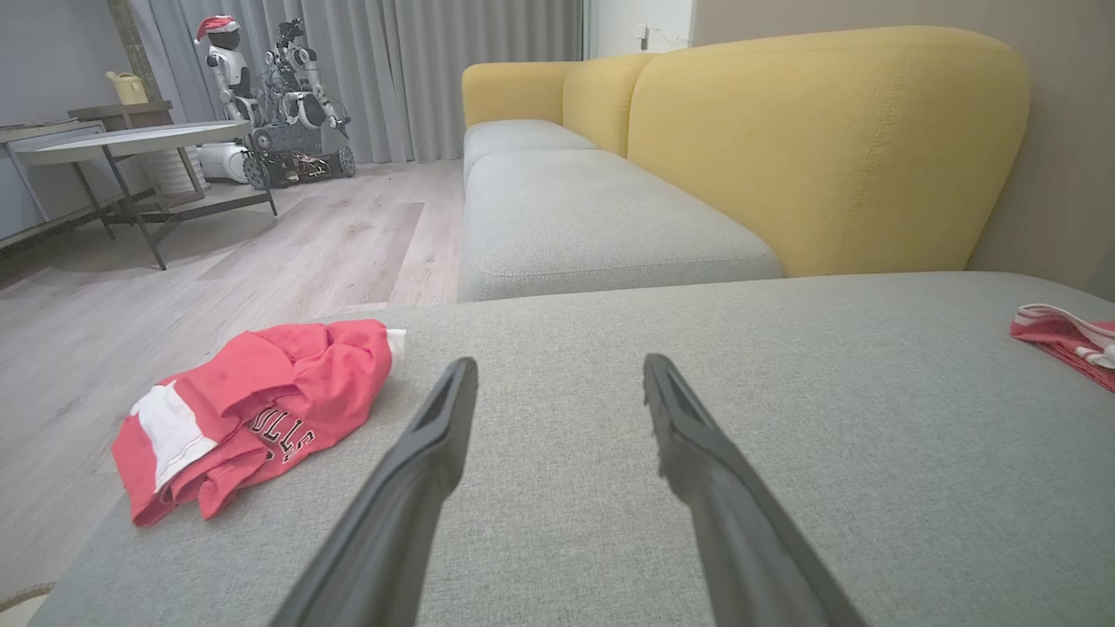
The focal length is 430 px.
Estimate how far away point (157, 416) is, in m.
0.307
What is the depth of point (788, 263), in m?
0.784
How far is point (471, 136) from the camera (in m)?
2.245
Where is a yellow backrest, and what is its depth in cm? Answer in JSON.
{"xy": [838, 133], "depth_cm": 65.4}
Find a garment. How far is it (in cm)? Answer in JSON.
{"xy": [233, 419], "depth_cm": 28.7}
